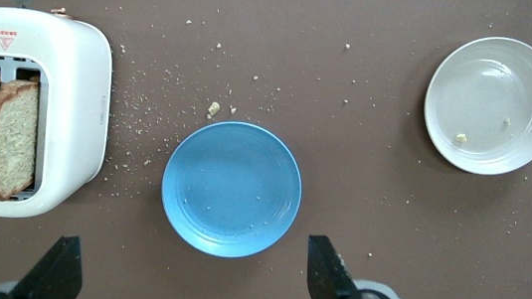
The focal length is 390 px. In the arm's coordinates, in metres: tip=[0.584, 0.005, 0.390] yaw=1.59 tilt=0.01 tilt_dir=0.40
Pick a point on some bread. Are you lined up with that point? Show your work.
Bread: at (3, 138)
Where the gripper would land: (212, 113)
Error right in the picture ≈ -0.183 m
Error up in the picture ≈ 0.011 m (as if seen from straight overhead; perspective puts the point's pixel below the landing spot)
Picture right, in the arm's axes = (cos(yaw), sin(yaw)) = (cos(1.59), sin(1.59)) = (-0.019, 1.000)
Picture up, in the arm's axes = (-sin(yaw), cos(yaw)) = (-1.000, -0.019)
Move = error right * picture right + error up * picture up = -0.183 * (-0.019, 1.000) + 0.011 * (-1.000, -0.019) = (-0.008, -0.183) m
Target = tip + move = (0.584, 0.005) + (-0.008, -0.183) = (0.576, -0.178) m
Length of the move = sqrt((-0.008)^2 + (-0.183)^2) = 0.183 m
Lined up (within 0.02 m)? 0.183 >= 0.02, so no
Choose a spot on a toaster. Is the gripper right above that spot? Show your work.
Toaster: at (19, 44)
Where the gripper would land: (212, 113)
Error right in the picture ≈ -0.190 m
Error up in the picture ≈ 0.097 m
Picture right, in the arm's axes = (cos(yaw), sin(yaw)) = (cos(1.59), sin(1.59)) = (-0.019, 1.000)
Picture up, in the arm's axes = (-sin(yaw), cos(yaw)) = (-1.000, -0.019)
Move = error right * picture right + error up * picture up = -0.190 * (-0.019, 1.000) + 0.097 * (-1.000, -0.019) = (-0.093, -0.192) m
Target = tip + move = (0.584, 0.005) + (-0.093, -0.192) = (0.491, -0.187) m
Length of the move = sqrt((-0.093)^2 + (-0.192)^2) = 0.213 m
Lined up (within 0.02 m)? 0.213 >= 0.02, so no
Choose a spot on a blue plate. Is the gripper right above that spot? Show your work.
Blue plate: at (231, 186)
Where the gripper would land: (212, 113)
Error right in the picture ≈ 0.026 m
Error up in the picture ≈ -0.108 m
Picture right, in the arm's axes = (cos(yaw), sin(yaw)) = (cos(1.59), sin(1.59)) = (-0.019, 1.000)
Picture up, in the arm's axes = (-sin(yaw), cos(yaw)) = (-1.000, -0.019)
Move = error right * picture right + error up * picture up = 0.026 * (-0.019, 1.000) + (-0.108) * (-1.000, -0.019) = (0.108, 0.028) m
Target = tip + move = (0.584, 0.005) + (0.108, 0.028) = (0.692, 0.033) m
Length of the move = sqrt(0.108^2 + 0.028^2) = 0.112 m
Lined up (within 0.02 m)? 0.112 >= 0.02, so no
